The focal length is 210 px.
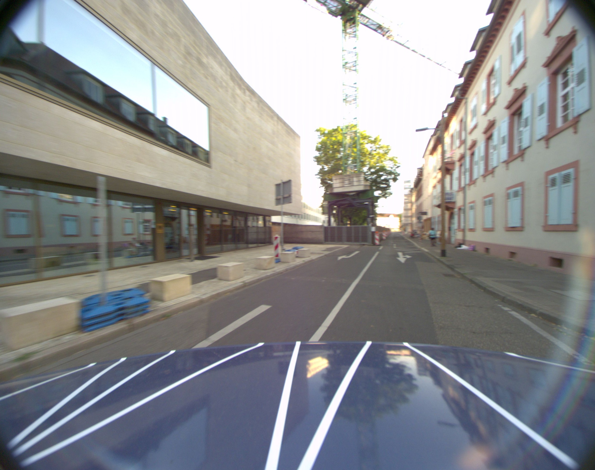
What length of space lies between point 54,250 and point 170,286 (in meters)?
20.8

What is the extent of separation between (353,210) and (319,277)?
39811 millimetres

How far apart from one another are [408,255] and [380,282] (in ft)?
27.3

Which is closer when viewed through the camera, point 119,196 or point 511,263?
point 119,196

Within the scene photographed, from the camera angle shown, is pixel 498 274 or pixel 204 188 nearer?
pixel 498 274

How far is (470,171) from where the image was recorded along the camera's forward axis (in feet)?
46.5

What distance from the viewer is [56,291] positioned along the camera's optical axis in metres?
5.63

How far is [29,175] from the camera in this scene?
5070 millimetres

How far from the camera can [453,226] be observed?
64.1 ft

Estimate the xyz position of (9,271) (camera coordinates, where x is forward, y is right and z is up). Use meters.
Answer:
(8.69, -12.04, -1.44)

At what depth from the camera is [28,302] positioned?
480cm

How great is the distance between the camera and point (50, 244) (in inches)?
658

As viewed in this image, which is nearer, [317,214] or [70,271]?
[70,271]

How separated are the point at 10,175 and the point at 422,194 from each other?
149 feet

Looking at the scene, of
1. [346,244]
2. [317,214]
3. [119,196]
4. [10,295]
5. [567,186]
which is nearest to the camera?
[10,295]

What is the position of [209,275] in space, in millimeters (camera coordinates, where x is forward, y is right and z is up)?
(7662, -3272, -1399)

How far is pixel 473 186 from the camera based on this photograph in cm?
1368

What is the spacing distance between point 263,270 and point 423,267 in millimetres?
7075

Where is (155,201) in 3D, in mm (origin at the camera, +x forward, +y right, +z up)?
(9358, -6429, 1598)

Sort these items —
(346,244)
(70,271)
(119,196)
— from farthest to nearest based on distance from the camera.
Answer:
(346,244)
(70,271)
(119,196)

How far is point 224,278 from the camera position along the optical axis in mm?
6283

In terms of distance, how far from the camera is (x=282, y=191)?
1072 centimetres

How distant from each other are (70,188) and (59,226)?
54.0ft
